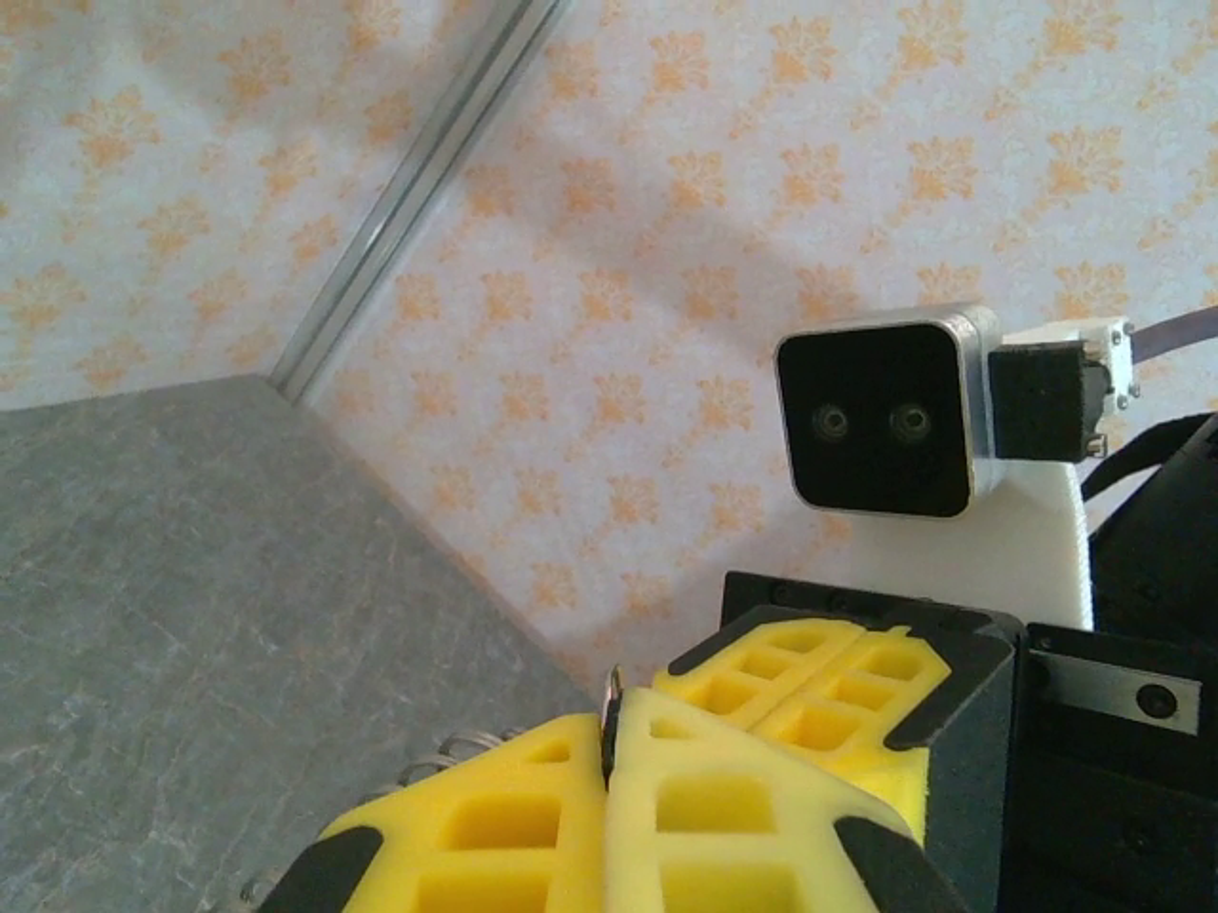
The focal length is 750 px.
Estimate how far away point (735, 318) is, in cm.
63.3
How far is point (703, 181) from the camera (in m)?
0.62
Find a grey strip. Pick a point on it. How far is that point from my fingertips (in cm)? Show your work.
Where the fingertips would meet: at (609, 735), depth ≈ 9.4 cm
Grey strip: at (518, 27), depth ≈ 61.1 cm
Forward = object depth - fingertip depth = 61.1 - 9.4 = 51.7 cm
Right of the fingertips ≈ -6.8 cm
Down from the fingertips ≈ -38.9 cm
Total distance = √(forward² + right² + down²) = √(51.7² + (-6.8)² + (-38.9)²) = 65.1 cm
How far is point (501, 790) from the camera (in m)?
0.07
